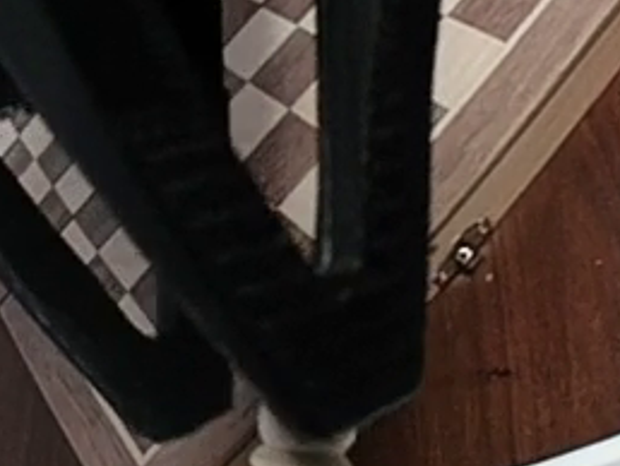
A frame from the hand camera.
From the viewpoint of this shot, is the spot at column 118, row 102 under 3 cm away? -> no
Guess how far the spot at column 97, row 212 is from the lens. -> 33.0 cm
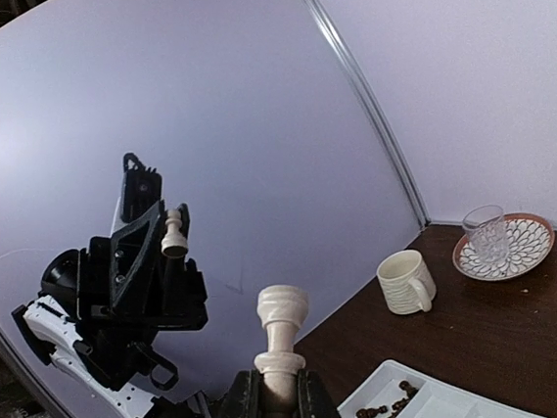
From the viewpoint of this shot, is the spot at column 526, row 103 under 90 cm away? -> yes
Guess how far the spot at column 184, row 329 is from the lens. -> 23.1 cm
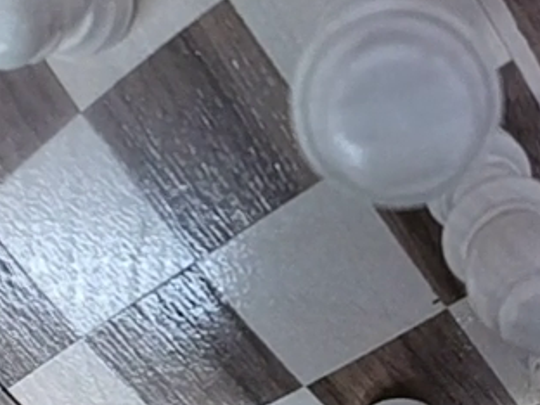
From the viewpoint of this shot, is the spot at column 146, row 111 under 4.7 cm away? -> no
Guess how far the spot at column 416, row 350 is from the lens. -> 9.8 cm
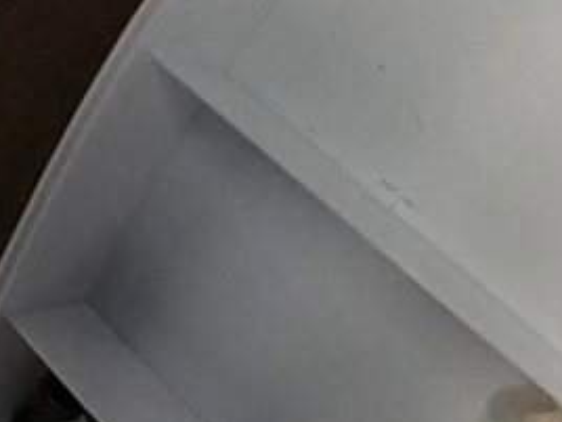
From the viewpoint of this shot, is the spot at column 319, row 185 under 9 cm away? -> no
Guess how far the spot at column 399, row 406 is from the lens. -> 16.7 cm
